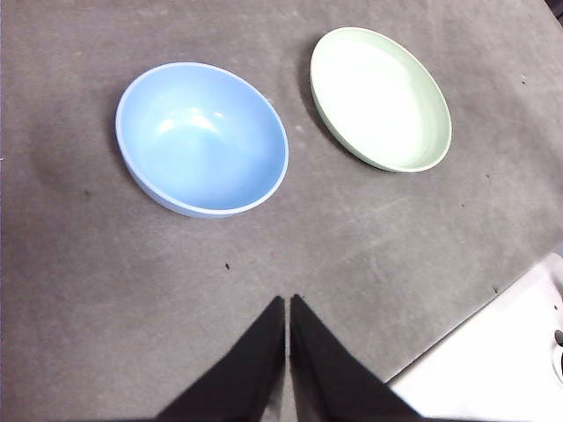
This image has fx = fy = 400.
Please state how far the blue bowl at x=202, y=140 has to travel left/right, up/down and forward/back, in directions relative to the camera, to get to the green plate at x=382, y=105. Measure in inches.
7.7 in right, then 2.7 in up, then 5.5 in forward

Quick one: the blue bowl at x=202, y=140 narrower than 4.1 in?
no

